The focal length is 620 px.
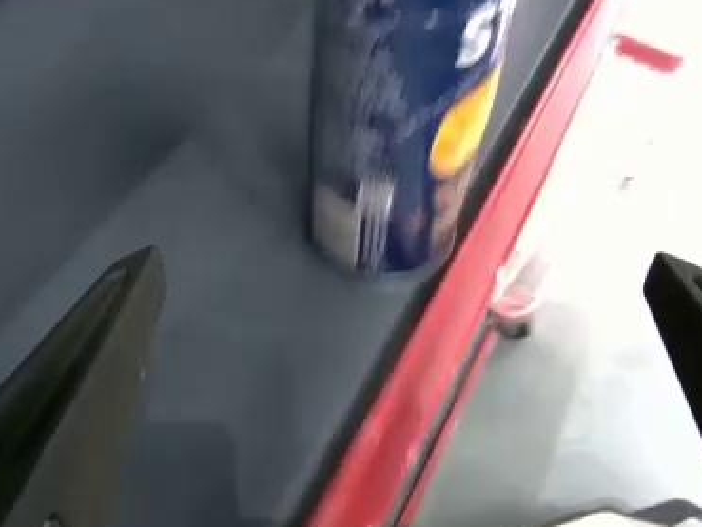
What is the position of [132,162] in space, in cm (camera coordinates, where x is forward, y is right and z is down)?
(31.3, -10.8, -4.9)

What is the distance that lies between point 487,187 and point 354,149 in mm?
107

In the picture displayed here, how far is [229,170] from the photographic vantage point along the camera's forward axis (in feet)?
1.02

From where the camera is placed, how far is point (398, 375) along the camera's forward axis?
0.25 meters

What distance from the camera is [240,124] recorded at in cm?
32.8

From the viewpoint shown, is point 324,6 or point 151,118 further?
point 151,118

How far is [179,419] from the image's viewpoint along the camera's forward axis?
0.782ft

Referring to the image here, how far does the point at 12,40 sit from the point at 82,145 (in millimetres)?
95

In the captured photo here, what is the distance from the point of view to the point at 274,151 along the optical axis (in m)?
0.32

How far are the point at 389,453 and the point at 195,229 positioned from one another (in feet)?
0.44

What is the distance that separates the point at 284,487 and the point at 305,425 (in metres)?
0.03

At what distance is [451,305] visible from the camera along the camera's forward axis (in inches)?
11.23

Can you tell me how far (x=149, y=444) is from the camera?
23.2cm

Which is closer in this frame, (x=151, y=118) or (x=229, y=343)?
(x=229, y=343)

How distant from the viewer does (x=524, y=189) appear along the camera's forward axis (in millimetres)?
335

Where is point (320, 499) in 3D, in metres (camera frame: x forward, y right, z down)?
(0.223, -0.011, 0.086)

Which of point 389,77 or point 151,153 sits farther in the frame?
point 151,153

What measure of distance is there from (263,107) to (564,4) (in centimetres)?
20.1

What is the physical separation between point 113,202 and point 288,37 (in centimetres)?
14.5

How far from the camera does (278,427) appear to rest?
23.6 cm

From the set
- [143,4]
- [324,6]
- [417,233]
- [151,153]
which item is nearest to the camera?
[324,6]

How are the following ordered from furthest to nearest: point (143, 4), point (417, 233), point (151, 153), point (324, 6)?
1. point (143, 4)
2. point (151, 153)
3. point (417, 233)
4. point (324, 6)

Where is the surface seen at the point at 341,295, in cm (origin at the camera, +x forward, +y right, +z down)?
(27.0, -0.4, 1.4)
